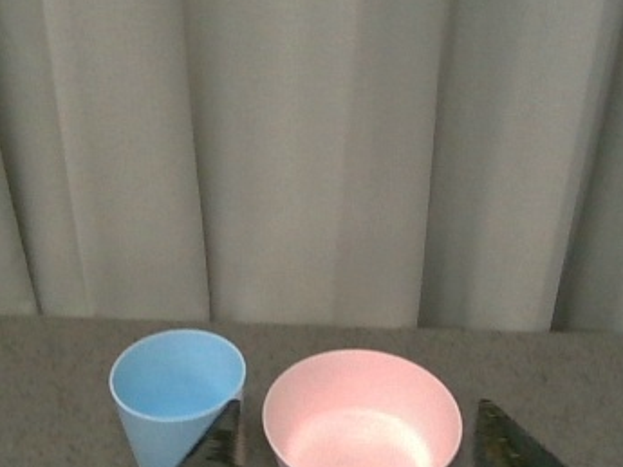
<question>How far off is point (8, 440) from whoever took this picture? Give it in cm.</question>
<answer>Somewhere near 45.7 centimetres.</answer>
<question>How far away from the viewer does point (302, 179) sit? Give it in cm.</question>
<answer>The depth is 50.9 centimetres.</answer>
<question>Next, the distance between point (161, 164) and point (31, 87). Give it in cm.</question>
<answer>I'd say 10.2 centimetres.</answer>
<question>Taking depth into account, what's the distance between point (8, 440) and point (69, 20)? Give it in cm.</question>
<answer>I get 27.2 centimetres.</answer>
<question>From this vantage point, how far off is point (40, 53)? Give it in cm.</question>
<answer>Depth: 47.2 centimetres.</answer>
